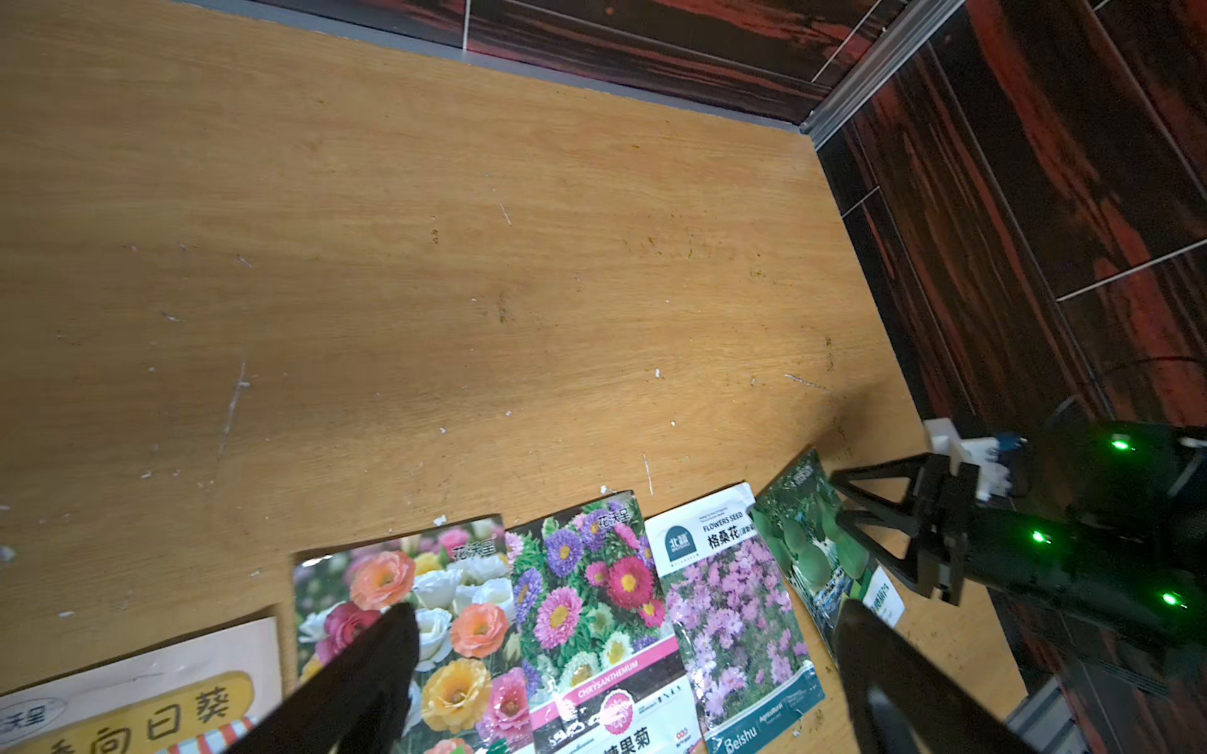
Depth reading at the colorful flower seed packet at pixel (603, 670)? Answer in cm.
29.3 centimeters
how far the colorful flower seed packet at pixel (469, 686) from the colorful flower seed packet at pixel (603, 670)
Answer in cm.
8.9 centimeters
